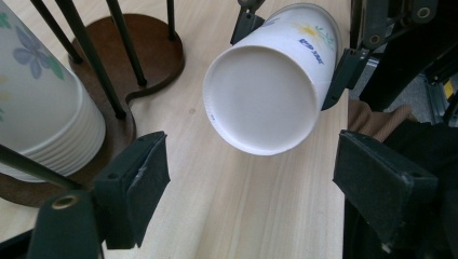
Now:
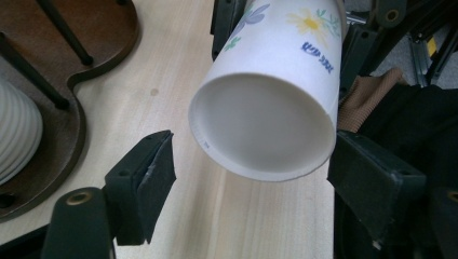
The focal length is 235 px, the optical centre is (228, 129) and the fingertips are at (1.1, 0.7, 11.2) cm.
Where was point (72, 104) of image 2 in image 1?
[128, 115]
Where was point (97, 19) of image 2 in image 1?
[152, 51]
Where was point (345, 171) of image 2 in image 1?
[352, 172]
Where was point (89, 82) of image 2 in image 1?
[140, 99]
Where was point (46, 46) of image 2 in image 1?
[112, 70]
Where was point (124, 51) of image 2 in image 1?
[170, 76]
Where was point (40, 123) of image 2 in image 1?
[104, 128]
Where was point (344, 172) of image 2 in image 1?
[350, 173]
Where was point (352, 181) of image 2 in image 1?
[360, 183]
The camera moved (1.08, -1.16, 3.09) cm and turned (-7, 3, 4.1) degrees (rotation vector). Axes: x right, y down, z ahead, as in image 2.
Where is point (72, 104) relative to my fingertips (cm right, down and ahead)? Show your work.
In image 1: (128, 115)
Lens distortion: small
Corrected for the turn = (128, 115) rotated by (7, -3, -4.1) degrees = (110, 93)
Parallax in x = 110 - 72 = 38 px
Pixels from centre = 110 - 228 = -118 px
Depth = (focal length * move right - pixels from centre * move ahead) / parallax = (235 * 1.08 - (-118) * 3.09) / 38 = (253.8 - (-364.62)) / 38 = 618.42 / 38 = 16.3 cm
Right of the camera = (x - centre x) * depth / focal length = (72 - 228) * 16.3 / 235 = -10.8 cm
Down from the camera = (y - centre y) * depth / focal length = (104 - 129) * 16.3 / 235 = -1.7 cm
From the fingertips = (right, down, depth) - fingertips = (-10.8, -1.7, 16.3) - (1.1, 0.7, 11.2) = (-11.9, -2.4, 5.1) cm
If I closed now, would that point be between the fingertips? no
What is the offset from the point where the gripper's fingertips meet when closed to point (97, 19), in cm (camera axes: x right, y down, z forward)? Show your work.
In image 1: (152, 51)
Lens distortion: small
Corrected for the turn = (152, 51) rotated by (7, -3, -4.1) degrees = (127, 22)
Parallax in x = 127 - 97 = 30 px
Pixels from centre = 127 - 228 = -101 px
Depth = (focal length * move right - pixels from centre * move ahead) / parallax = (235 * 1.08 - (-101) * 3.09) / 30 = (253.8 - (-312.09)) / 30 = 565.89 / 30 = 18.9 cm
Right of the camera = (x - centre x) * depth / focal length = (97 - 228) * 18.9 / 235 = -10.5 cm
Down from the camera = (y - centre y) * depth / focal length = (19 - 129) * 18.9 / 235 = -8.8 cm
From the fingertips = (right, down, depth) - fingertips = (-10.5, -8.8, 18.9) - (1.1, 0.7, 11.2) = (-11.6, -9.5, 7.7) cm
If I closed now, would that point be between the fingertips? no
